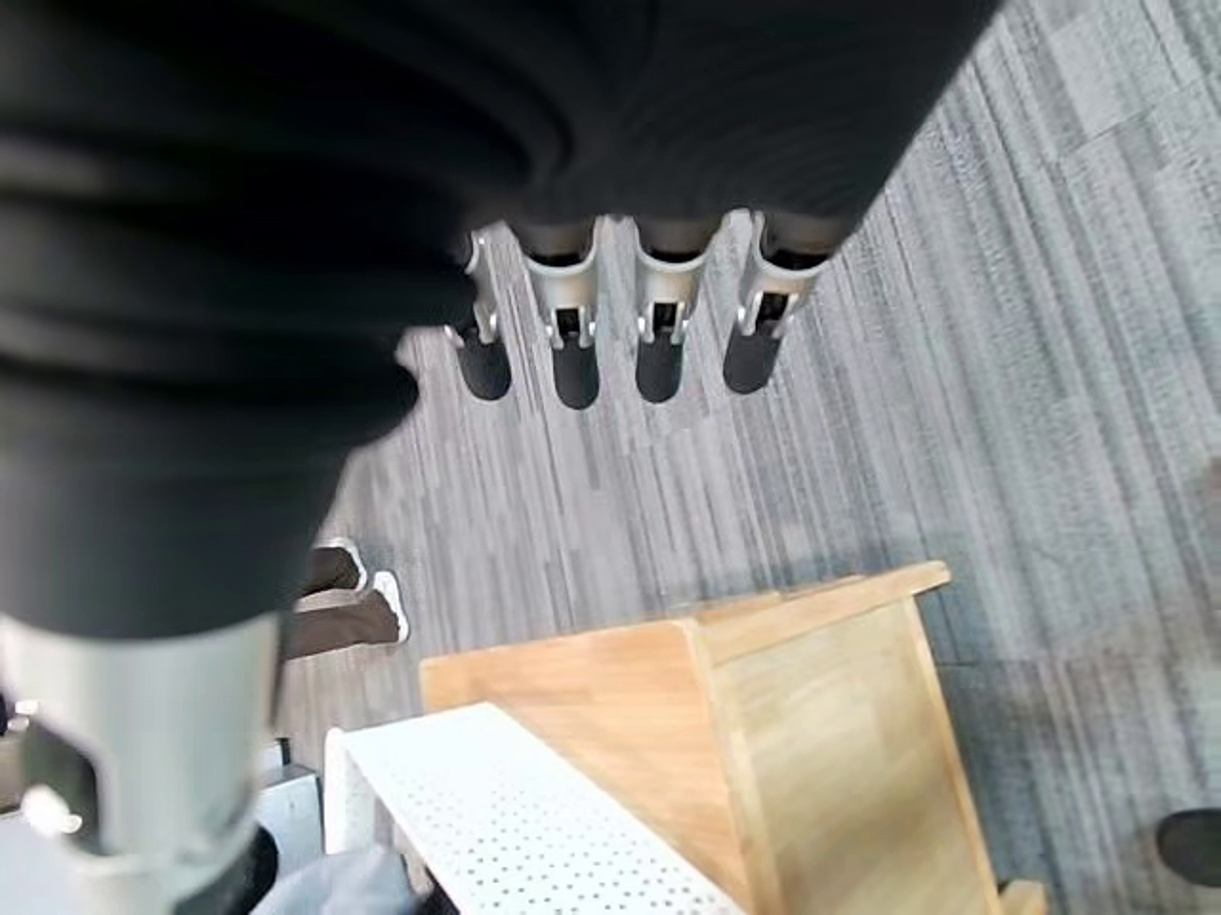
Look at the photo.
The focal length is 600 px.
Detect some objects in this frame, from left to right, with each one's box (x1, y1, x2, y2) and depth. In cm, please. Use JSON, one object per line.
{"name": "white perforated metal shelf", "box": [326, 703, 742, 915], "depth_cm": 38.6}
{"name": "white shoe", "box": [372, 570, 410, 644], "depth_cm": 152.9}
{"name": "wooden cabinet", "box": [422, 562, 1009, 915], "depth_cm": 41.8}
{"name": "black round object", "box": [551, 341, 601, 410], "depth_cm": 18.0}
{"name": "black round object", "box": [635, 334, 683, 404], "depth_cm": 18.8}
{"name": "black round object", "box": [723, 322, 780, 395], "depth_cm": 16.2}
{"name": "black round object", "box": [1156, 808, 1221, 888], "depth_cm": 49.1}

